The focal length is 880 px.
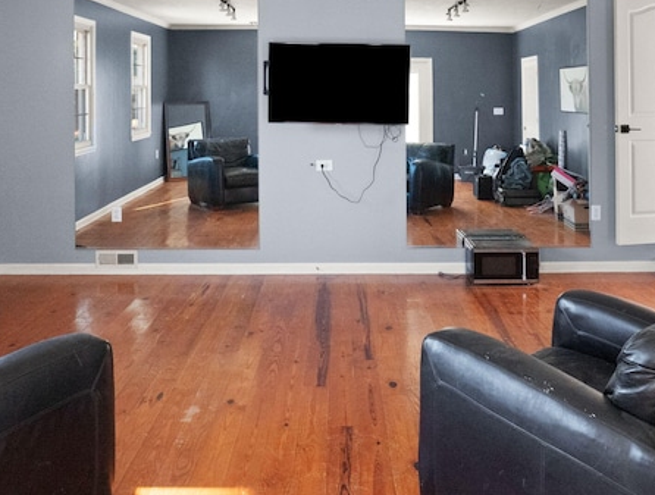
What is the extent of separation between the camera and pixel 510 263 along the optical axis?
21.1ft

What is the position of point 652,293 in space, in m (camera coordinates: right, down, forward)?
(2.28, 0.32, 6.17)

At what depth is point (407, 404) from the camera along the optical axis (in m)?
3.71

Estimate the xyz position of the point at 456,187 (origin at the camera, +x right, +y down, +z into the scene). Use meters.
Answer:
(1.05, -0.49, 7.21)

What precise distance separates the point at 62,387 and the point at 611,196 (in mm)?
5491

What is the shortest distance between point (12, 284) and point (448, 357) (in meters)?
5.04

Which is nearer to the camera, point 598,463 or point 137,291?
point 598,463

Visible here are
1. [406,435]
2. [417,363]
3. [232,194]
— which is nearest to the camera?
[406,435]

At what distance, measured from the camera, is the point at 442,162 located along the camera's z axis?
7145 millimetres

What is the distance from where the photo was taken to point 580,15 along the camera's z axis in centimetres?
684

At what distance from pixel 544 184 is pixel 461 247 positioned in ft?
3.51

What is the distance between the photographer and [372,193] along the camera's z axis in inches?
271

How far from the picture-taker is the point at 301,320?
534 cm

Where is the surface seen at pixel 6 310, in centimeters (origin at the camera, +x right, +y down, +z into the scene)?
(-207, 41, 571)

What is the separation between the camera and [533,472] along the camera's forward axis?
6.91ft

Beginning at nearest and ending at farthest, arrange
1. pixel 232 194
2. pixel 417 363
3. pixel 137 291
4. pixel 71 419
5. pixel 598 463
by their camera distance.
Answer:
pixel 598 463
pixel 71 419
pixel 417 363
pixel 137 291
pixel 232 194

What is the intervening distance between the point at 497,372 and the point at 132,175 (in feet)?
25.8

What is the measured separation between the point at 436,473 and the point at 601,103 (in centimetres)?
501

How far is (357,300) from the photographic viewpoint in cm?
594

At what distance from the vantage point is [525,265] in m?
6.43

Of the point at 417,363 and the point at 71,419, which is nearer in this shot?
the point at 71,419

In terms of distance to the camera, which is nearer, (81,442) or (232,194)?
(81,442)

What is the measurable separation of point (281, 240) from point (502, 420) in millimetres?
4870
